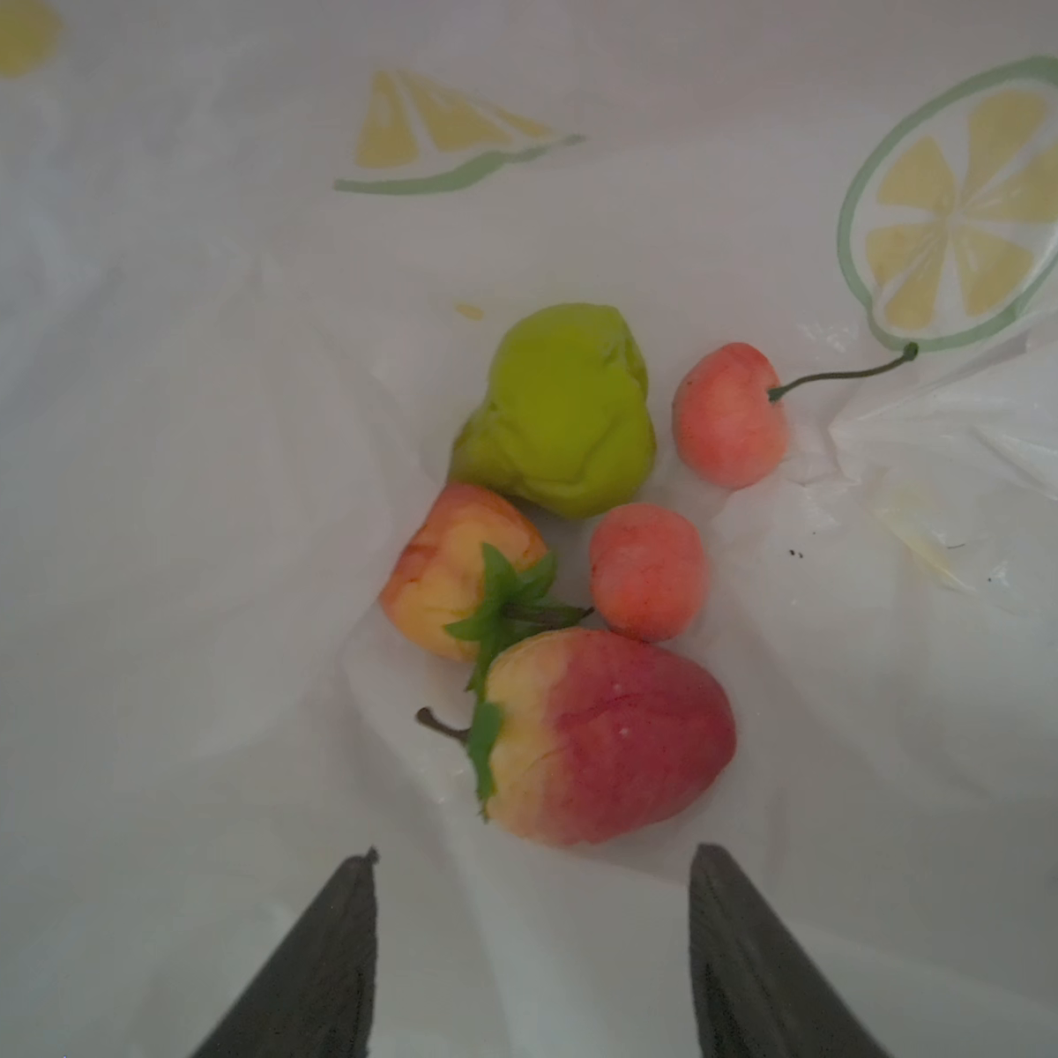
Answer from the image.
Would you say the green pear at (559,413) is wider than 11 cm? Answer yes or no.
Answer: no
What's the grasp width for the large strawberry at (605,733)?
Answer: My estimate is 6.8 cm.
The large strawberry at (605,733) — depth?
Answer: Approximately 15.0 cm.
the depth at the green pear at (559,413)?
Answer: Close to 17.9 cm.
